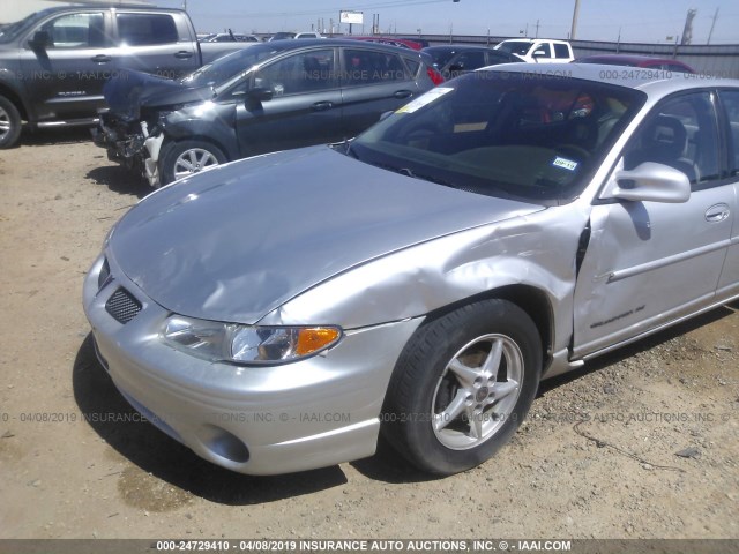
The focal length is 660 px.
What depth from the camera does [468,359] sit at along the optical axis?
2.75 metres

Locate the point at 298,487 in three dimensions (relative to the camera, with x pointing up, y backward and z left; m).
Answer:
(-0.86, -2.71, 0.29)

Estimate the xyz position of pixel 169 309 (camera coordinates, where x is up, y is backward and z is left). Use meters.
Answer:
(-0.12, -2.44, 0.74)

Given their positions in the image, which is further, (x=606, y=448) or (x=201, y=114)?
(x=201, y=114)

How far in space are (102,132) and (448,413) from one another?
6.11 metres

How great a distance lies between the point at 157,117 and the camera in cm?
669

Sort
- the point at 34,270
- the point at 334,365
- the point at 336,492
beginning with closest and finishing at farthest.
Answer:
the point at 334,365 < the point at 336,492 < the point at 34,270

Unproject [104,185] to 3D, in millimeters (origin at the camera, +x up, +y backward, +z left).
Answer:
(1006, -7277, 2904)

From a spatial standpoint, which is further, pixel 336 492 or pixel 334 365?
pixel 336 492

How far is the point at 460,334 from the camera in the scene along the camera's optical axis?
2537mm

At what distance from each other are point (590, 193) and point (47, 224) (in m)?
4.75

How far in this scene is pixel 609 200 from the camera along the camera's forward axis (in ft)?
9.75

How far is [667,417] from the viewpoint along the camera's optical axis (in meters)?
3.33

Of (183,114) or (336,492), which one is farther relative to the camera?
(183,114)

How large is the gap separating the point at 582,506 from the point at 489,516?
0.40 meters

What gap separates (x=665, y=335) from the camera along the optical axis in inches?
165

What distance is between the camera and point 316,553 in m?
2.39

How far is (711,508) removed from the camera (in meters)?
2.72

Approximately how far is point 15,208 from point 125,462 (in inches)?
174

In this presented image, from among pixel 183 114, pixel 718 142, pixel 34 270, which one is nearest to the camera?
pixel 718 142

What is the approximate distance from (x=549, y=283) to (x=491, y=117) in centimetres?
116

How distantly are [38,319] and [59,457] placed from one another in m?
1.44

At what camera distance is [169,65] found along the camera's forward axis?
32.3 ft
